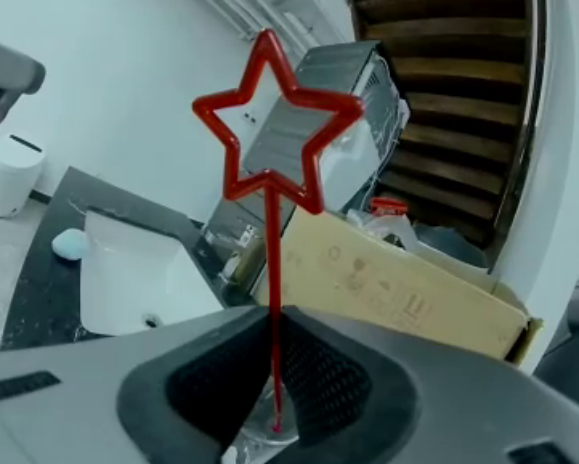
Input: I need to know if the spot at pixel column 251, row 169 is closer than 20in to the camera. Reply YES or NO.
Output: NO
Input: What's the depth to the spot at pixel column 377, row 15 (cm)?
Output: 135.6cm
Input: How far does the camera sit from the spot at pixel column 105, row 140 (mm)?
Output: 1984mm
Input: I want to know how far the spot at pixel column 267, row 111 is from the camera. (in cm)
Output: 300.2cm
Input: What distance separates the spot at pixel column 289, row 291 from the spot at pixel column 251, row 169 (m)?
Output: 0.839m
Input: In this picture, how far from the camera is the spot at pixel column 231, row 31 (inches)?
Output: 86.1in
